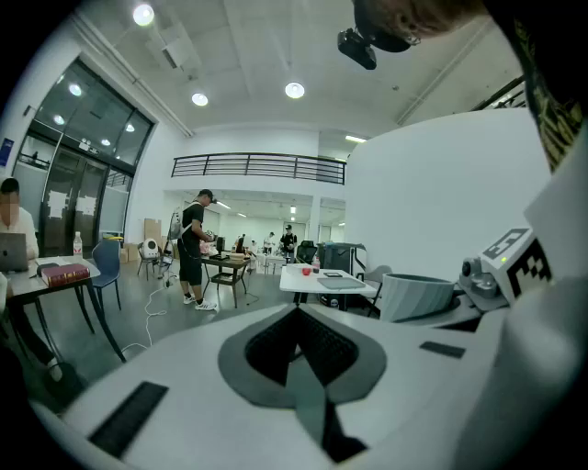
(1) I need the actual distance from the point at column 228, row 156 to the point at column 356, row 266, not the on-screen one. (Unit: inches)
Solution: About 189.4 in apart.
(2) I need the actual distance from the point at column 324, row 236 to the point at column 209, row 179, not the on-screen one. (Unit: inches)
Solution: About 239.0 in apart.
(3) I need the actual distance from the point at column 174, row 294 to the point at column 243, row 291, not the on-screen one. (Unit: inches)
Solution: About 47.1 in apart.
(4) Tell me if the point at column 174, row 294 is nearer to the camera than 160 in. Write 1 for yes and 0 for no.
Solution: 1
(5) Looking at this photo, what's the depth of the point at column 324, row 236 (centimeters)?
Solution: 758.6 cm or so.
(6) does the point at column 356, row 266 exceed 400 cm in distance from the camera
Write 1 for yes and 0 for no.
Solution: 0
